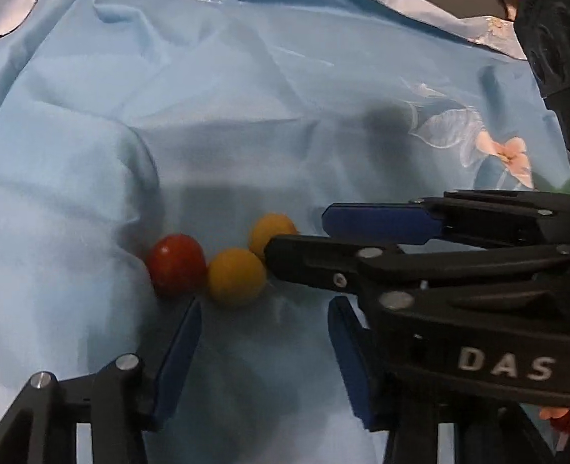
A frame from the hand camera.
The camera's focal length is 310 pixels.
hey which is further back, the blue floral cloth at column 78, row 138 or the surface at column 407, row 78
The surface at column 407, row 78
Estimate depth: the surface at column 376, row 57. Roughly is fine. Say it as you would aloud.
Three hundred two millimetres
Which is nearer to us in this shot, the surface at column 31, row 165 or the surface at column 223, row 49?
The surface at column 31, row 165
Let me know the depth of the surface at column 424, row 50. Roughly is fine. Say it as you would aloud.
Three hundred fifty-nine millimetres
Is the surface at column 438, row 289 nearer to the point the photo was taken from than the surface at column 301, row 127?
Yes
